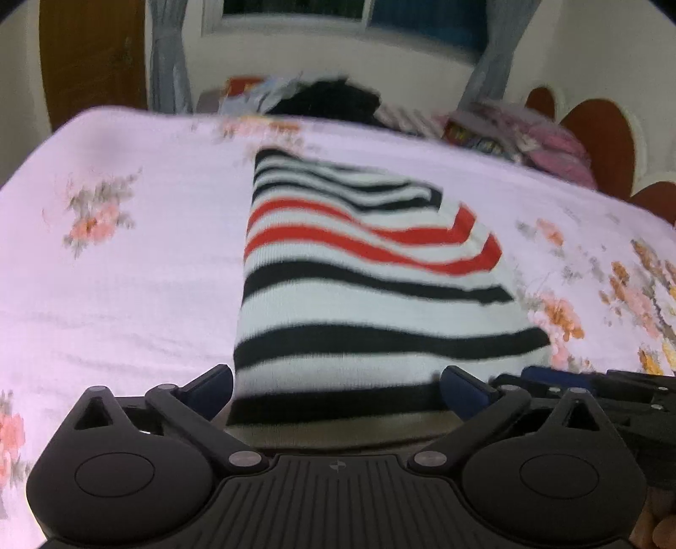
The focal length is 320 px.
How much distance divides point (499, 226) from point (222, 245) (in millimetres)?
346

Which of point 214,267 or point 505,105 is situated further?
point 505,105

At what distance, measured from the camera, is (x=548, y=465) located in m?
0.049

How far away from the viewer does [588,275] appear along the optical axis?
354 mm

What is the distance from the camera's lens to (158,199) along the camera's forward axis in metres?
0.296

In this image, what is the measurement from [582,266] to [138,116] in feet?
2.492

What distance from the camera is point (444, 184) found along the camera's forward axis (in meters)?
0.428

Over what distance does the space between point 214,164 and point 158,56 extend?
1.499 metres

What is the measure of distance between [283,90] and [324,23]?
735 mm

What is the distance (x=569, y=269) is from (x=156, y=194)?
534 mm

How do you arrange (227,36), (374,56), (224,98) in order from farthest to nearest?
1. (374,56)
2. (227,36)
3. (224,98)

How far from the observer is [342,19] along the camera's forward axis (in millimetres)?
1255

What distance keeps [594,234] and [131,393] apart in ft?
2.337

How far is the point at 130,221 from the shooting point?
0.885 feet

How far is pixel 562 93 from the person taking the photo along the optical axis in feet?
4.026

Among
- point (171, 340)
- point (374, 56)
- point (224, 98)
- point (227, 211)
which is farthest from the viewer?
point (374, 56)

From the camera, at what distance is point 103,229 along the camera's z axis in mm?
256

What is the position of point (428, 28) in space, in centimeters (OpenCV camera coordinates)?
(53.1, -153.0, 130.8)

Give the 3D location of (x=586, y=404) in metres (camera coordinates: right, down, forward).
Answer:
(0.080, 0.037, 0.073)

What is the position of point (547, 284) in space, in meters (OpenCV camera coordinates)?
(0.253, -0.008, 0.320)

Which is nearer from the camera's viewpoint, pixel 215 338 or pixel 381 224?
pixel 215 338

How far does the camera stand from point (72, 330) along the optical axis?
0.627ft

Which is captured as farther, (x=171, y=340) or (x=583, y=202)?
(x=583, y=202)
